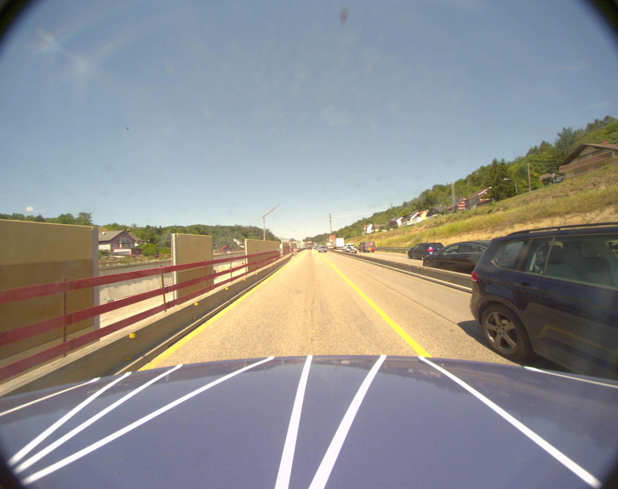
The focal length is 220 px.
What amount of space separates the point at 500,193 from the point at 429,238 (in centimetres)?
4598

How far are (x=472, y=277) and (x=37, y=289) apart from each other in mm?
11355

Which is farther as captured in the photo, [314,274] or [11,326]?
[314,274]

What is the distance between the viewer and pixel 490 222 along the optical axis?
81.1 ft

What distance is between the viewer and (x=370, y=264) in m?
16.7

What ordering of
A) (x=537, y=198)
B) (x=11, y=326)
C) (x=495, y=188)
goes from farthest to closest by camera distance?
(x=495, y=188)
(x=537, y=198)
(x=11, y=326)

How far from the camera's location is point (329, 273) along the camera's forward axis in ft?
40.0

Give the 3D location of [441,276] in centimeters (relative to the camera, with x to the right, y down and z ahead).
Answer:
(240, 54, 398)

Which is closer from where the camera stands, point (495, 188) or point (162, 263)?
point (162, 263)

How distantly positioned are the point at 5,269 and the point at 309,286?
8.88 meters

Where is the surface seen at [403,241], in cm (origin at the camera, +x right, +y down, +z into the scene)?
(1824, -105, 4261)

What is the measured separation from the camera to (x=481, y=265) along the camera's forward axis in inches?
132

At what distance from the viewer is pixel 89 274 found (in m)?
8.21

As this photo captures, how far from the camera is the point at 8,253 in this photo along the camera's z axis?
19.9 feet

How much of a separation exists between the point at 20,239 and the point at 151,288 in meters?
38.9

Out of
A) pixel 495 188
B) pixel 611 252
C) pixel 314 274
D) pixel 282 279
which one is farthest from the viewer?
pixel 495 188

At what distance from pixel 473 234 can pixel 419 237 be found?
11.2 metres

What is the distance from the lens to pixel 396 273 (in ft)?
37.3

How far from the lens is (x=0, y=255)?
5915 millimetres

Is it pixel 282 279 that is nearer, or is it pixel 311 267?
pixel 282 279

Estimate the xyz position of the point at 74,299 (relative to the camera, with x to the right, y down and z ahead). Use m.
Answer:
(-3.50, 0.78, 3.22)

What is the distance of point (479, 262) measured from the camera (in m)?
3.35

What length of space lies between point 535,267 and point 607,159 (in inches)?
2755
